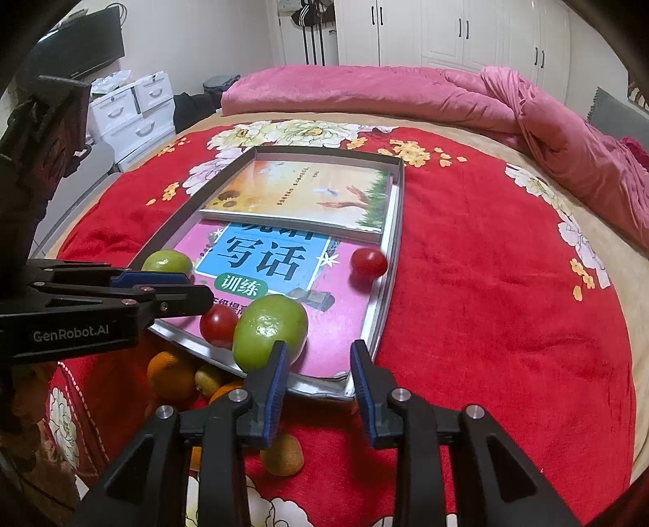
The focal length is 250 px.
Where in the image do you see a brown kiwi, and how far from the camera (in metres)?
[282,455], 0.115 metres

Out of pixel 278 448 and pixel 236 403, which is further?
pixel 278 448

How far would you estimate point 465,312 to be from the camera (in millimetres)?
172

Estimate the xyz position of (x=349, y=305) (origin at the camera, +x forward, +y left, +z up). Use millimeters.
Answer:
(188, -21, -16)

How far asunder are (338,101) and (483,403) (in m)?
0.71

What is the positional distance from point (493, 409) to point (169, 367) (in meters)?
0.22

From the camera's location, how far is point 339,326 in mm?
178

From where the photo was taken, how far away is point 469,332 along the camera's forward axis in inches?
6.37

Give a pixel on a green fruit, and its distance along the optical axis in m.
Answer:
[270, 333], 0.136 m

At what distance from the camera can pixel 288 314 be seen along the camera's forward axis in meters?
0.14

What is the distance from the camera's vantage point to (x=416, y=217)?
24.6cm

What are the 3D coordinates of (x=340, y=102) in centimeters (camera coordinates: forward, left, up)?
(53.7, -5.1, 48.7)

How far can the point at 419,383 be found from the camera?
14.3 centimetres

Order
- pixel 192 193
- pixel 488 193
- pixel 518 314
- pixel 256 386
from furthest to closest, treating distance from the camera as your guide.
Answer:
1. pixel 192 193
2. pixel 488 193
3. pixel 518 314
4. pixel 256 386

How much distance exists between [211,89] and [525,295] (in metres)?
2.44

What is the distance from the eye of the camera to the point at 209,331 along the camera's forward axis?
155mm

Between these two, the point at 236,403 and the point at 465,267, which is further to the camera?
the point at 465,267

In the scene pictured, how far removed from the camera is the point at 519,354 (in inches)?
5.76

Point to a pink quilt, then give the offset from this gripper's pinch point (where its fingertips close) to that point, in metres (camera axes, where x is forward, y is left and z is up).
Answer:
(365, 93), offset (0.382, -0.115, 0.540)

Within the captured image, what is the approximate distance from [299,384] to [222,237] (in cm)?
17.6
